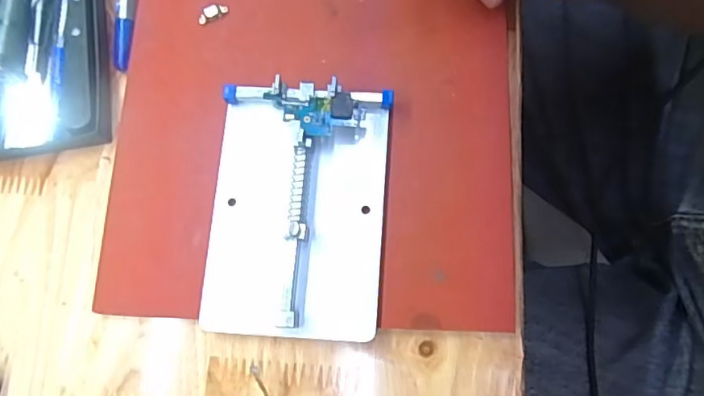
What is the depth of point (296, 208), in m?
0.239
